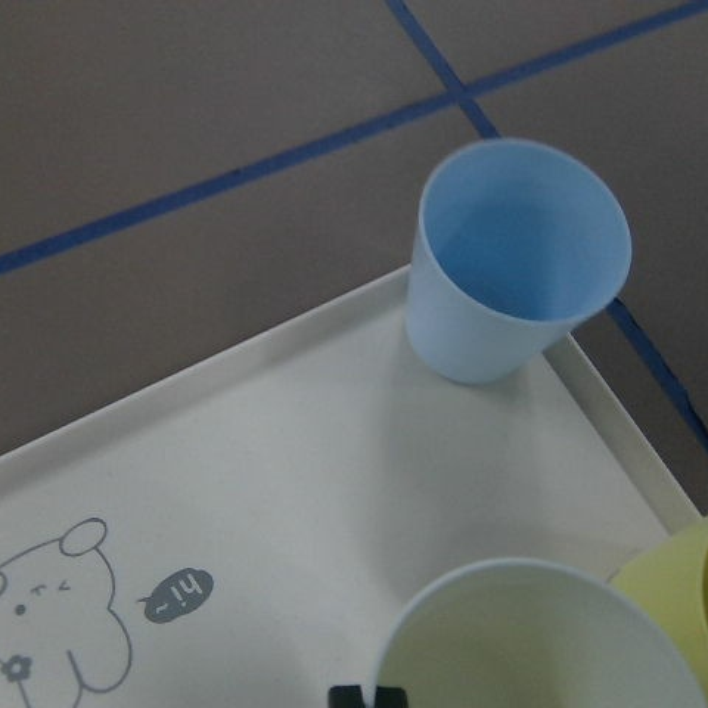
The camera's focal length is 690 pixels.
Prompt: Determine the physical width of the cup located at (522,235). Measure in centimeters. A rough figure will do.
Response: Approx. 9 cm

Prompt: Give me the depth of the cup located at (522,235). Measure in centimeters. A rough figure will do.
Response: Approx. 29 cm

